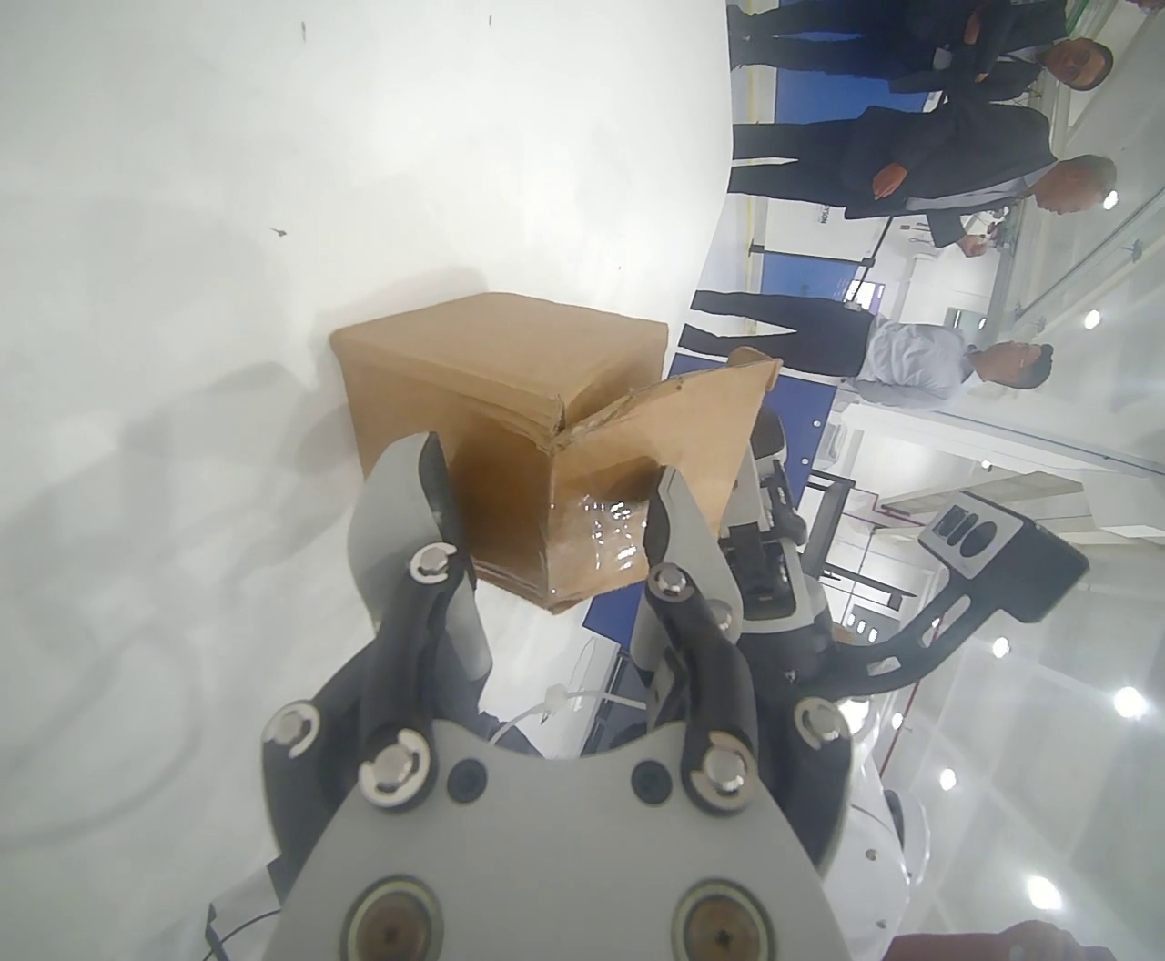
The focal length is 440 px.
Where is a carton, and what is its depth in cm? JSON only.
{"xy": [511, 391], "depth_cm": 10.6}
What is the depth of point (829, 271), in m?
3.69
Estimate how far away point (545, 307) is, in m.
0.16
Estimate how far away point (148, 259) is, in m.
0.09
